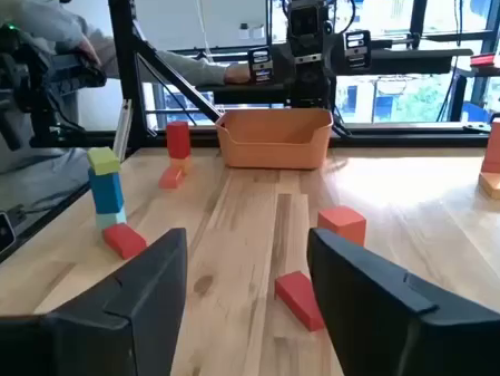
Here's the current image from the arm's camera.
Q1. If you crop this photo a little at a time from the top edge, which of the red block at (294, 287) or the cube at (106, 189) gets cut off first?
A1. the cube

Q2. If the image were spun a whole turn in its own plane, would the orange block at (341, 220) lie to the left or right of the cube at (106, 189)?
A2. right

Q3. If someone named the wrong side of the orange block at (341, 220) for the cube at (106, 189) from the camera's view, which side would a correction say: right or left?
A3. left

